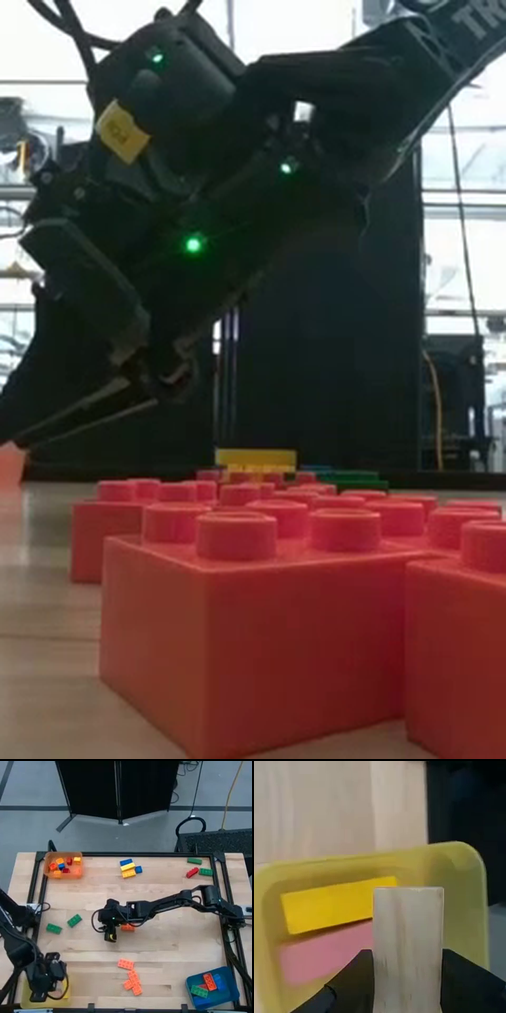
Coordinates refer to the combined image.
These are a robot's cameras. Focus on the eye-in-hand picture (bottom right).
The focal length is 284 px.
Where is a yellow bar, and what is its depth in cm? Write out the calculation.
Pixel: (337, 906)
Edges: (337, 884), (345, 924)
Size in the image = sqrt((345 - 337)**2 + (924 - 884)**2) = 41 px
Actual size ~ 2.6 cm
Depth = focal length * actual size / size in the image = 284 * 2.6 / 41 = 18.0 cm
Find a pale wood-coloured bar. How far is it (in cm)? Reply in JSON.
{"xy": [408, 927], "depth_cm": 9.6}
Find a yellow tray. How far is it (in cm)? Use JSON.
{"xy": [258, 906], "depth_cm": 17.4}
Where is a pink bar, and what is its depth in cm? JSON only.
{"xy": [321, 953], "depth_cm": 18.9}
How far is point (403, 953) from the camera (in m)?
0.096
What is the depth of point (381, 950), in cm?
9.6
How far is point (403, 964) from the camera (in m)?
0.096
